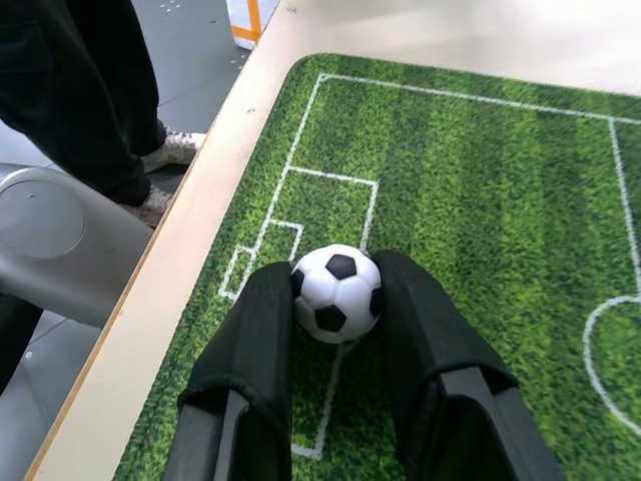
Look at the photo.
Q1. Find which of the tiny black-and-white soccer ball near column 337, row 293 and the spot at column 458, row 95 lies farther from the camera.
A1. The more distant is the spot at column 458, row 95.

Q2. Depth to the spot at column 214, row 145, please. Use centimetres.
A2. Roughly 14 cm.

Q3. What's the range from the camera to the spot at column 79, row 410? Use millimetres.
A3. The camera is 96 mm from the spot at column 79, row 410.

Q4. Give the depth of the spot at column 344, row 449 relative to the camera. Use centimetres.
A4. That's 9 cm.

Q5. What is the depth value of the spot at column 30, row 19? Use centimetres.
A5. I'd say 49 cm.

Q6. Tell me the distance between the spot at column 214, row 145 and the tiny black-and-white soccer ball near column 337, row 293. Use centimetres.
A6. Best guess: 8 cm.

